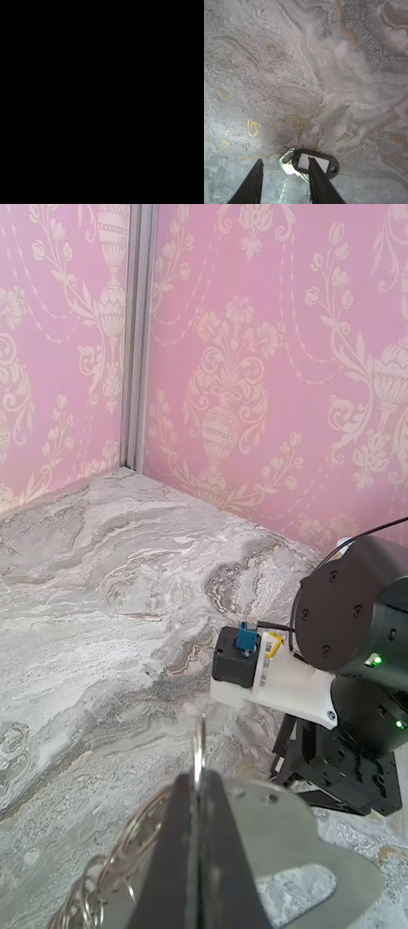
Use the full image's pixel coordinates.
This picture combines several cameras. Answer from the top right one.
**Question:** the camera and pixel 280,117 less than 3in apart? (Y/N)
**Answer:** N

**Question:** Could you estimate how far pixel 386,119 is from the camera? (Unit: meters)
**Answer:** 0.128m

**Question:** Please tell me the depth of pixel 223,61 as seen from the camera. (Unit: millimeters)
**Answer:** 97mm

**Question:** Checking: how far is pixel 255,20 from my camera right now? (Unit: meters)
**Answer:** 0.098m

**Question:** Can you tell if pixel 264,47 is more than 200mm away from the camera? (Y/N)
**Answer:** N

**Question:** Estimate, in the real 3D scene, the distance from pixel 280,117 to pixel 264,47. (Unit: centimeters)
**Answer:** 6.5cm

